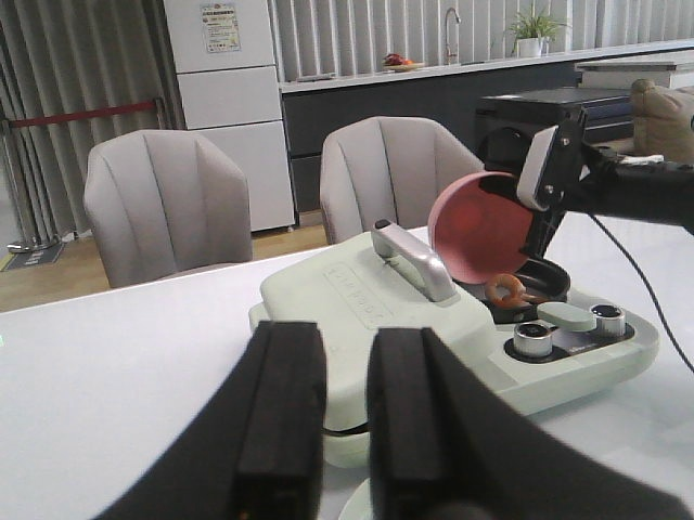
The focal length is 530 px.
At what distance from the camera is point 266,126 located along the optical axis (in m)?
3.292

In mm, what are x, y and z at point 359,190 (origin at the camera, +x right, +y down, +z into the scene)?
(32, -128, 1480)

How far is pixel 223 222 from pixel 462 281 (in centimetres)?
126.7

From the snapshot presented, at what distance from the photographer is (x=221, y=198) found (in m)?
1.731

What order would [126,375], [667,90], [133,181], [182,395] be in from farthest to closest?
[667,90]
[133,181]
[126,375]
[182,395]

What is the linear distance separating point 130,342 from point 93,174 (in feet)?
3.316

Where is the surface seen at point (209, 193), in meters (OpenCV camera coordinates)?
(-0.451, -0.139, 1.739)

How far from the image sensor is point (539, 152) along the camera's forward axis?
48.8 cm

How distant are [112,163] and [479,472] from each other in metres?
1.733

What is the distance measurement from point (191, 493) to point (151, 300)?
821mm

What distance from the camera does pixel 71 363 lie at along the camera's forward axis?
0.673m

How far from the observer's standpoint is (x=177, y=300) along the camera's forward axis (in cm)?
82.4

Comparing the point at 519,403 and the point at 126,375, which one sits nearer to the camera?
the point at 519,403

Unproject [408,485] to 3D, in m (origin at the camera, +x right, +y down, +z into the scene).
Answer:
(0.009, 0.036, 0.077)

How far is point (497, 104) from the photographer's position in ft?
7.962

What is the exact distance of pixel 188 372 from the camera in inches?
24.70

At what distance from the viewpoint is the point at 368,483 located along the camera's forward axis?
1.345 ft

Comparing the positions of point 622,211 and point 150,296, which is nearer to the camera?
point 622,211

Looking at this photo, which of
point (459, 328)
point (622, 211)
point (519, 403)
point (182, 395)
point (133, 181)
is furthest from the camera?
point (133, 181)

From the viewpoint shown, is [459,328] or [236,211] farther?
[236,211]

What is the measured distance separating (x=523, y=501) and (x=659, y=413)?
0.520m

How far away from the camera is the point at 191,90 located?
124.24 inches

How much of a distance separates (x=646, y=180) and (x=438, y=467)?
472 millimetres
